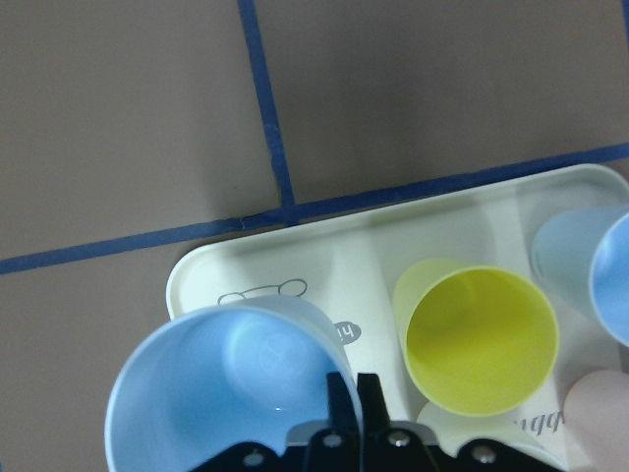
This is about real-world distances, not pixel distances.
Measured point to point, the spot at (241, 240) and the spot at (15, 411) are 19.5 cm apart.
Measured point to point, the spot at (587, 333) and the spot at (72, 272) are 34.1 cm apart.
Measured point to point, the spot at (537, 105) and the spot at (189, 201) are 23.0 cm apart.
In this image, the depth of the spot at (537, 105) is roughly 29.0 cm.
